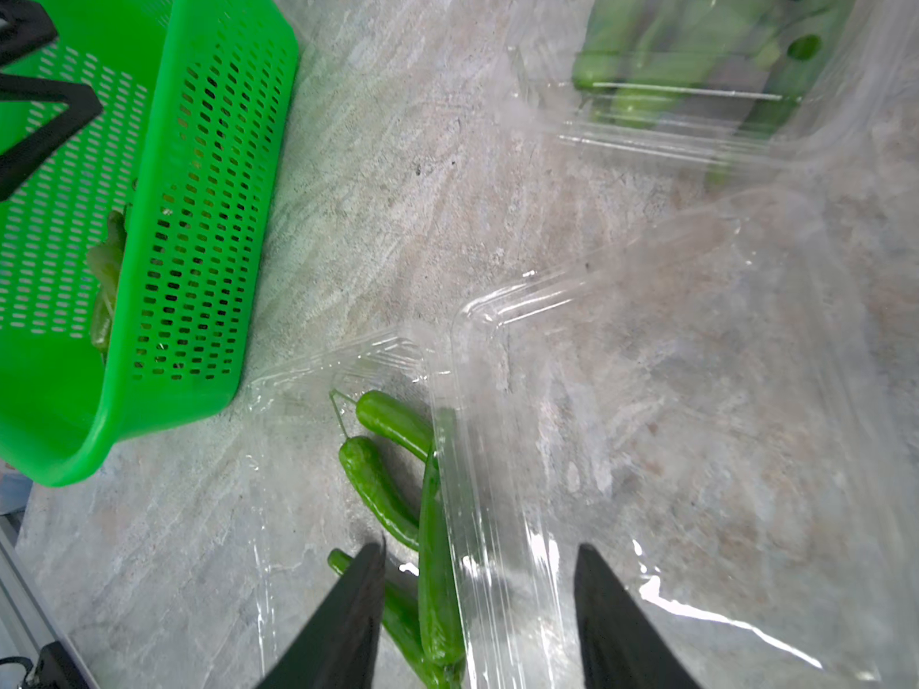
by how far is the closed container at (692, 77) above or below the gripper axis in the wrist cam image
0.108 metres up.
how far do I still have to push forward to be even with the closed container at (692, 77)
0.129 metres.
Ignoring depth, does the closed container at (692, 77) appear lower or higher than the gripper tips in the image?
Higher.
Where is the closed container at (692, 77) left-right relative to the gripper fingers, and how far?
0.085 metres right.
